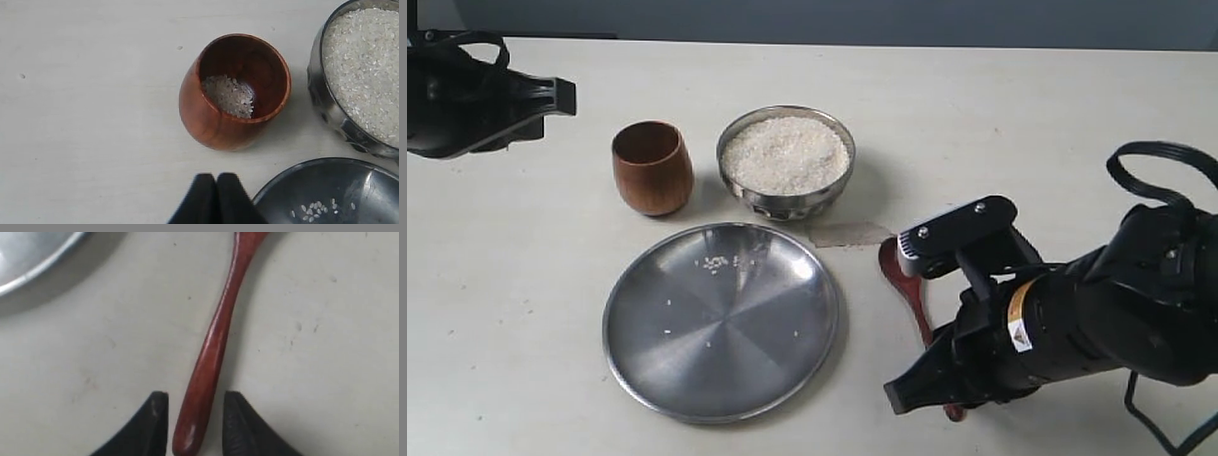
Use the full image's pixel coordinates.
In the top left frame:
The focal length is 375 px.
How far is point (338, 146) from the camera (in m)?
0.330
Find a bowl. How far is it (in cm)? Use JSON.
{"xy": [316, 88], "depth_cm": 28.9}
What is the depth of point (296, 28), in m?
0.373
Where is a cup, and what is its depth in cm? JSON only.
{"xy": [196, 111], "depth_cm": 24.7}
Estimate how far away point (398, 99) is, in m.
0.291
